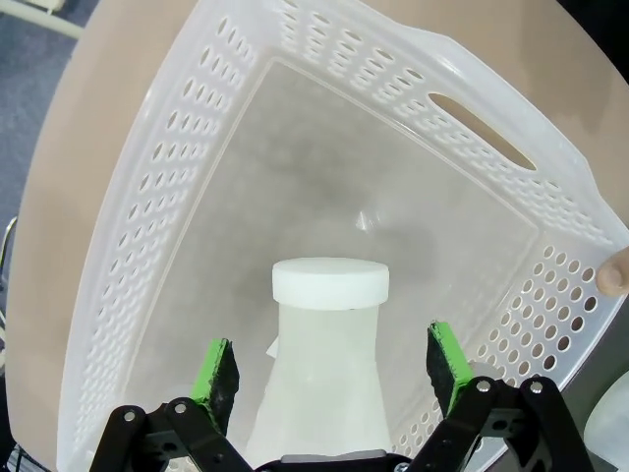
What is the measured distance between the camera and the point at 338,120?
0.545ft

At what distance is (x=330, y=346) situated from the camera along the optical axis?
141 millimetres

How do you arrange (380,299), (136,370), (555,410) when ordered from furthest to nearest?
(136,370)
(380,299)
(555,410)

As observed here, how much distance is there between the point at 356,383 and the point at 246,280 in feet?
0.264

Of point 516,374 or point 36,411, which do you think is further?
point 36,411

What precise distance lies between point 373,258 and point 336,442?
96 mm

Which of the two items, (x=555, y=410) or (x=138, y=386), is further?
(x=138, y=386)

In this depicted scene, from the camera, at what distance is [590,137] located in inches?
6.98

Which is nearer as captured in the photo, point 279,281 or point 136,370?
point 279,281

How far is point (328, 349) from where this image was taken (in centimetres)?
14.1

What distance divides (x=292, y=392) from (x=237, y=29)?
0.147 metres

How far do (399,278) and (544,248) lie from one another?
3.65 inches

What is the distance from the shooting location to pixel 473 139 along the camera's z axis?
0.426 ft

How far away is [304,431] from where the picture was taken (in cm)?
14.5

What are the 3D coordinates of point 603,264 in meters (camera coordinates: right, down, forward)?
(0.146, 0.012, 0.137)

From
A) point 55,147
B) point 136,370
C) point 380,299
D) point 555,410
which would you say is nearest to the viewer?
point 555,410

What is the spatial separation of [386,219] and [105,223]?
0.434 ft

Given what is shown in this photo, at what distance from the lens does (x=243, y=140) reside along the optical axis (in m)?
0.167

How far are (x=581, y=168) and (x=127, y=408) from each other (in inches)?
6.94

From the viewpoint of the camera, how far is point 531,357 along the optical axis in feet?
0.518

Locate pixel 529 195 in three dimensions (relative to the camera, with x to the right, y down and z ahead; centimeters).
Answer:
(10.7, -2.3, 15.5)

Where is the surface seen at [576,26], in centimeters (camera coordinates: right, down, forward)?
(17.2, -14.1, 15.6)

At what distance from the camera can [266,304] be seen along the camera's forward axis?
0.193m
